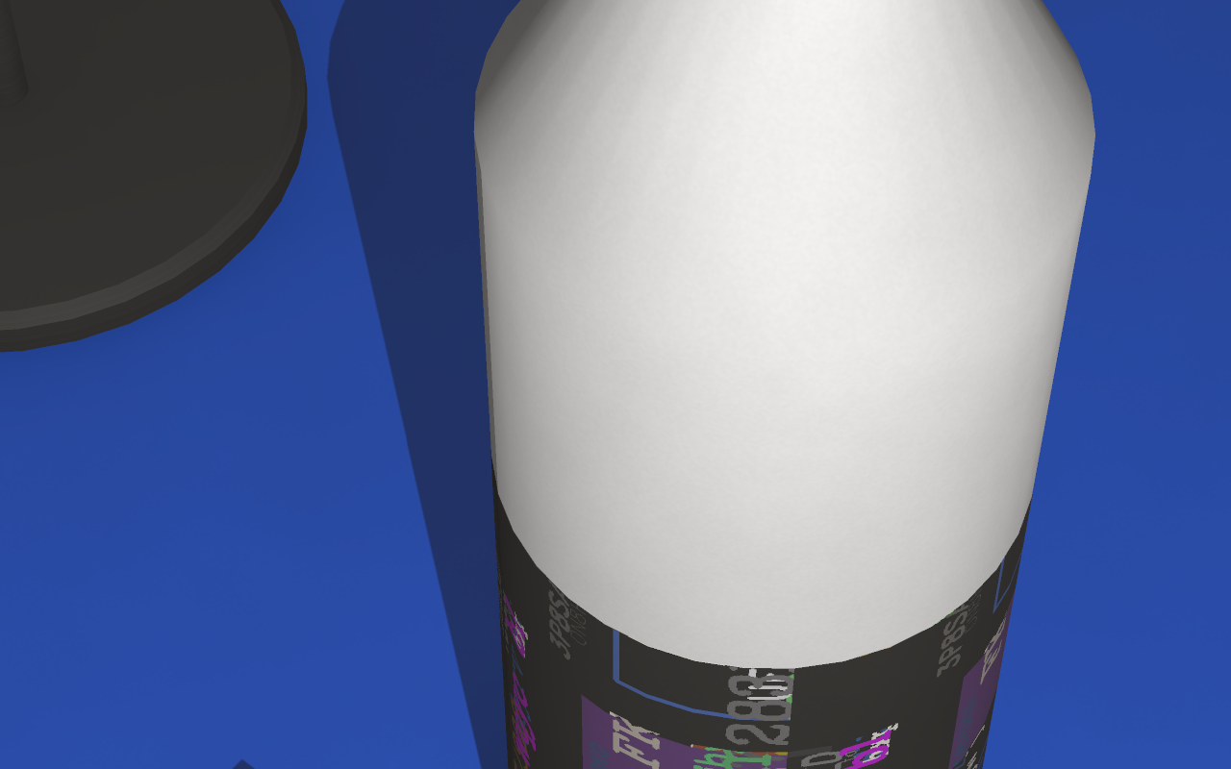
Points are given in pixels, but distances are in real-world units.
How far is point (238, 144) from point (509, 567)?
0.826 feet

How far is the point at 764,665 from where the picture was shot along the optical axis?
18.61 inches

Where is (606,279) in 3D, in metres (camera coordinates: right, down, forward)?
(-0.001, -0.014, 0.415)

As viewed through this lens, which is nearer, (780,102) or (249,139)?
(780,102)

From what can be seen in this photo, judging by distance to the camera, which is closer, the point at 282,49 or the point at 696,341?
the point at 696,341

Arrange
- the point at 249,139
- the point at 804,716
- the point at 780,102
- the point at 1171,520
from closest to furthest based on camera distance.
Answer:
the point at 780,102 < the point at 804,716 < the point at 1171,520 < the point at 249,139

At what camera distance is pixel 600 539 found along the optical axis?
0.461 metres

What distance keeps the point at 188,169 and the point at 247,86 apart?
0.029 meters

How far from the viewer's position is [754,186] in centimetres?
40.2

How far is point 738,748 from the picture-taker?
49.2 centimetres

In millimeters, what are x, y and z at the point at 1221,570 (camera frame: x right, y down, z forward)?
(132, 40, 671)

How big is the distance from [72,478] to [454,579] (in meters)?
0.090

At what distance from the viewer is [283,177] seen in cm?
72.9

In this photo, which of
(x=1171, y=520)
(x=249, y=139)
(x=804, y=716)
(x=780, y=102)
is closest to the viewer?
(x=780, y=102)

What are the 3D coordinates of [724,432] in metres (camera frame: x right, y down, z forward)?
(0.015, 0.007, 0.427)

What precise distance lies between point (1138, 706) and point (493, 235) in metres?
0.264

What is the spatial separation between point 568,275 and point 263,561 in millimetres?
269

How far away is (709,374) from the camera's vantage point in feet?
1.368

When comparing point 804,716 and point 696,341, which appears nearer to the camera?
point 696,341

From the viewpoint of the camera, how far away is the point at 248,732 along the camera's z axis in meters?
0.646

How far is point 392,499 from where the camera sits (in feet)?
2.240

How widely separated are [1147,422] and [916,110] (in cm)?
30.8

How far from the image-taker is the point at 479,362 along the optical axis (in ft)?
2.316
